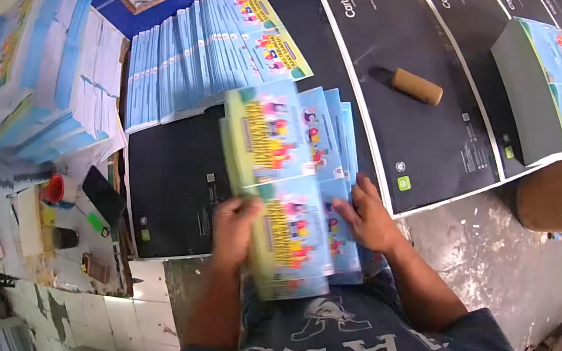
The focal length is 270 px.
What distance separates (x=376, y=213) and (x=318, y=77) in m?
0.310

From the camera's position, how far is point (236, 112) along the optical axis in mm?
397

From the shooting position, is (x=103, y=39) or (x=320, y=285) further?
(x=103, y=39)

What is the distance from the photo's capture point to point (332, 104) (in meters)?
0.428

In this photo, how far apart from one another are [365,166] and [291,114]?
7.04 inches

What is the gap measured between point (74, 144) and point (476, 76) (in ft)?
3.309

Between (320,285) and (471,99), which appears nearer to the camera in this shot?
(320,285)

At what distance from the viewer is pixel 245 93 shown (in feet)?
1.336

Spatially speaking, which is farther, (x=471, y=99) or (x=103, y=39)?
(x=103, y=39)

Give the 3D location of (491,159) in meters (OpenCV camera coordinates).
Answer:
(0.456, -0.028, 0.447)

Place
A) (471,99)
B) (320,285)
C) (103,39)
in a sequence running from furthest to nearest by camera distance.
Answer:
(103,39), (471,99), (320,285)

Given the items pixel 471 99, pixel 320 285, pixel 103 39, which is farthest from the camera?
pixel 103 39

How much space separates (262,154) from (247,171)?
3.4 centimetres

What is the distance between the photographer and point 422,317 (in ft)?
1.130

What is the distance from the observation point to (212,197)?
54.3 centimetres

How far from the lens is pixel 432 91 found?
45.2 cm

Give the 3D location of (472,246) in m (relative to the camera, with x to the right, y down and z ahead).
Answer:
(0.988, 0.380, 1.092)

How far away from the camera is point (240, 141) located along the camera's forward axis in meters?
0.398

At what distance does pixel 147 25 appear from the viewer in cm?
60.7

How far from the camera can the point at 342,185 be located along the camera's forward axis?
431 mm

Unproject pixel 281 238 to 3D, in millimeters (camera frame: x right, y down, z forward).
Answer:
(1, 94, 393)

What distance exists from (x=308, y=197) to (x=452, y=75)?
438 mm

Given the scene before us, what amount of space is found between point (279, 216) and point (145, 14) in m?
0.645
